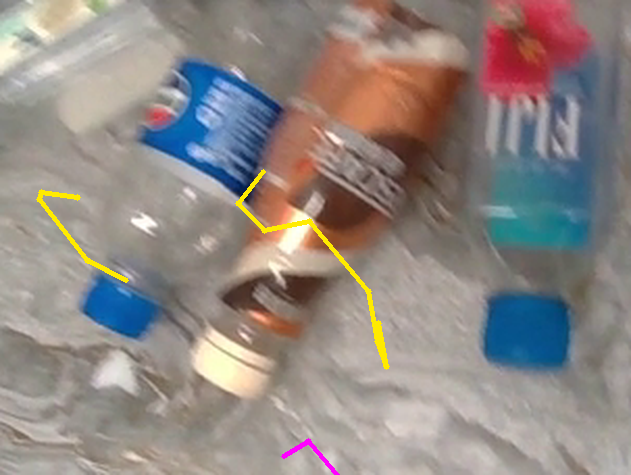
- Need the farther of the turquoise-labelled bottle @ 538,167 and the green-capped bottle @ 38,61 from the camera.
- The green-capped bottle.
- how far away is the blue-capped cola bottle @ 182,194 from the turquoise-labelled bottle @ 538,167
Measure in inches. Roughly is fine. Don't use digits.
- Five inches.
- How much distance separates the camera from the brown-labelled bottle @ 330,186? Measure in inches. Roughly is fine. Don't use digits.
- Twelve inches.
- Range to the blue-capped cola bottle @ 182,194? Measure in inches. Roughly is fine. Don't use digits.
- Thirteen inches.
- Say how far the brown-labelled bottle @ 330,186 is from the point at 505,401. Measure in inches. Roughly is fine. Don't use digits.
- Four inches.
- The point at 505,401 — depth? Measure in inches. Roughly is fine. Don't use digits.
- Twelve inches.
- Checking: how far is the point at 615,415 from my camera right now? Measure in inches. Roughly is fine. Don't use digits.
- Twelve inches.
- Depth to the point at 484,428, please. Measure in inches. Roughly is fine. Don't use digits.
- Twelve inches.
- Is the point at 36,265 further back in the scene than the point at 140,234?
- Yes.
